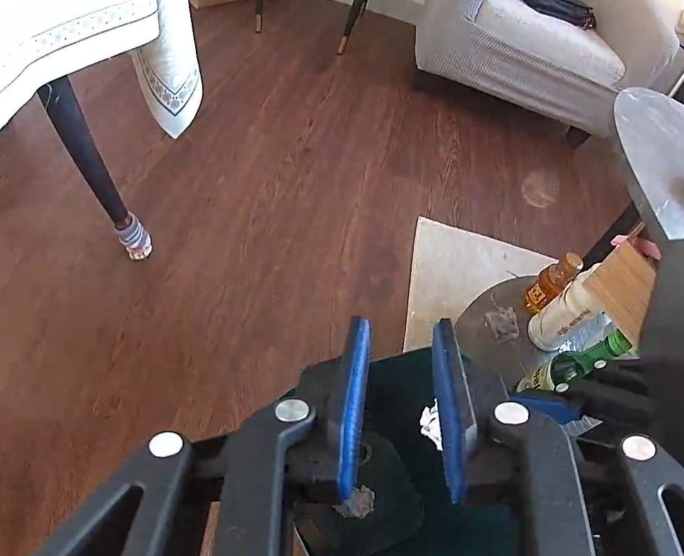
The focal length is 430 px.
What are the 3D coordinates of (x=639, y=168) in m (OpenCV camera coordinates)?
(0.207, -0.072, 0.236)

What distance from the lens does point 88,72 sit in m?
0.947

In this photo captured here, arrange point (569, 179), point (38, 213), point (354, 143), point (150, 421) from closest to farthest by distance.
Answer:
point (150, 421), point (38, 213), point (354, 143), point (569, 179)

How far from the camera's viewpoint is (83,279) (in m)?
0.653

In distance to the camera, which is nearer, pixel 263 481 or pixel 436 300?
pixel 263 481

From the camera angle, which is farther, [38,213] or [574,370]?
[38,213]

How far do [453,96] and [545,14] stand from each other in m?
0.397

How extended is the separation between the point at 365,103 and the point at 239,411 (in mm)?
856

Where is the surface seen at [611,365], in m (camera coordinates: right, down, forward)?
(0.146, 0.054, 0.197)

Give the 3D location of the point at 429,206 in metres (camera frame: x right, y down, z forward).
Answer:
(0.194, -0.157, 0.915)

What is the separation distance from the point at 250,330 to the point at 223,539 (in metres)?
0.641

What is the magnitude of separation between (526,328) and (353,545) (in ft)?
1.380

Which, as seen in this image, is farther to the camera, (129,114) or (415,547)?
(129,114)

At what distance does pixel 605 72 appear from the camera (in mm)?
907

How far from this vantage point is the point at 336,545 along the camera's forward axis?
0.503 m

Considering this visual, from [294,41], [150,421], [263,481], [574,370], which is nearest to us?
[263,481]

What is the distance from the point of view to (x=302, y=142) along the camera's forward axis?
948 millimetres

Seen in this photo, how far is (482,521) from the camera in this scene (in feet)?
1.389

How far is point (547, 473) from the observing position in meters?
0.058

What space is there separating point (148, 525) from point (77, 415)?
0.635m

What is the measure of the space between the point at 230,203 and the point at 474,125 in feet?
2.469

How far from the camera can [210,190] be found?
816 millimetres

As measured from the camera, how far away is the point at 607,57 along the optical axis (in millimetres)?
897
